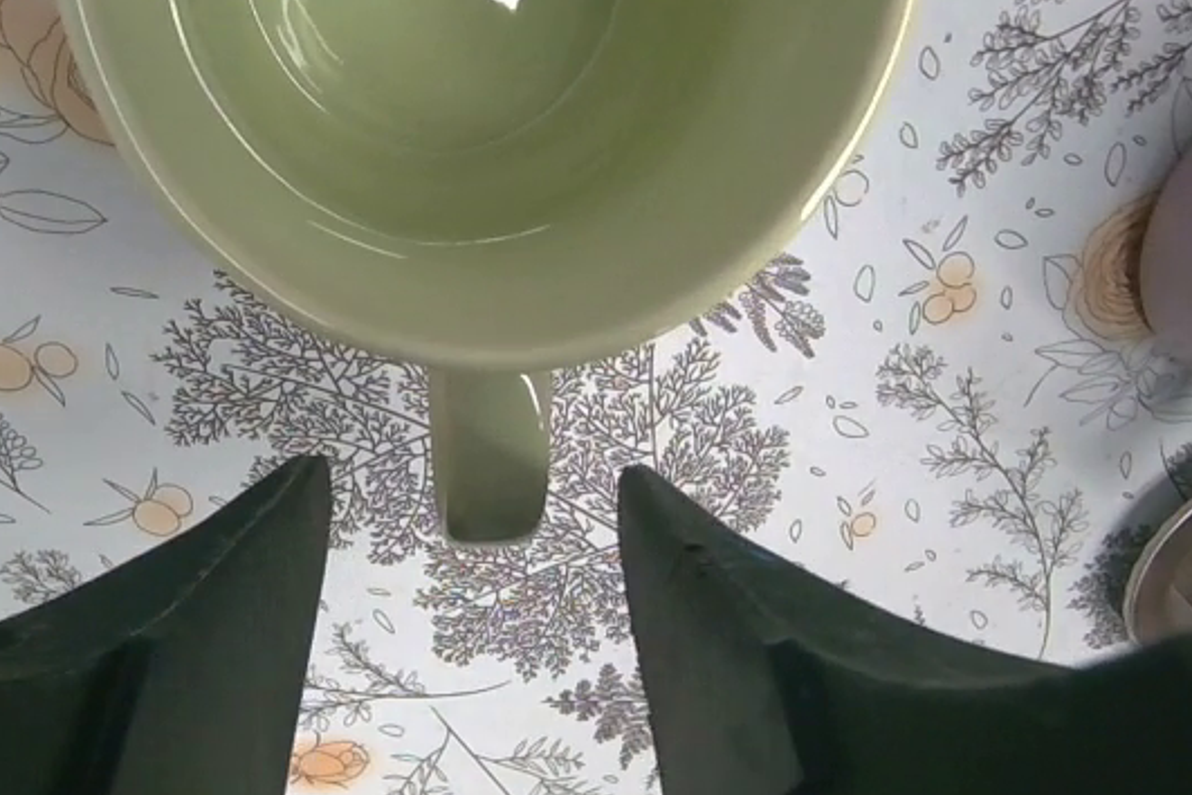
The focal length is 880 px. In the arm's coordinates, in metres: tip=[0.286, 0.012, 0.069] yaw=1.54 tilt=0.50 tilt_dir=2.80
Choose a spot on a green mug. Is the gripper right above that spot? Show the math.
Green mug: pixel (488, 95)
Where the gripper would land: (470, 480)
Error right in the picture ≈ 0.009 m
Error up in the picture ≈ 0.058 m
Picture right, in the arm's axes = (cos(yaw), sin(yaw)) = (cos(1.54), sin(1.54)) = (0.031, 1.000)
Picture up, in the arm's axes = (-sin(yaw), cos(yaw)) = (-1.000, 0.031)
Move = error right * picture right + error up * picture up = 0.009 * (0.031, 1.000) + 0.058 * (-1.000, 0.031) = (-0.058, 0.011) m
Target = tip + move = (0.286, 0.012) + (-0.058, 0.011) = (0.228, 0.023) m
Distance to move = sqrt((-0.058)^2 + 0.011^2) = 0.059 m
Lined up (within 0.02 m)? 0.059 >= 0.02, so no
